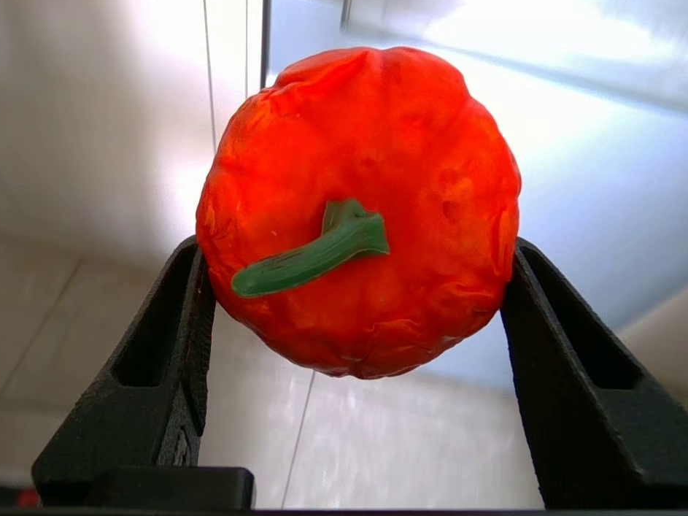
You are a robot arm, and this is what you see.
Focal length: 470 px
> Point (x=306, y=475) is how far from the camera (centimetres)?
Maybe 90.5 centimetres.
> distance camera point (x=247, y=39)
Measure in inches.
22.7 inches from the camera.
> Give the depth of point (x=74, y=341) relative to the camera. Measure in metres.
0.966 metres, roughly.
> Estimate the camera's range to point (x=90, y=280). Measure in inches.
41.3 inches or so.
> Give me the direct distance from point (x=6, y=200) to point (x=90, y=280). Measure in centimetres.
Around 23.9 centimetres.
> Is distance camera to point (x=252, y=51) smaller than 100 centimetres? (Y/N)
Y.
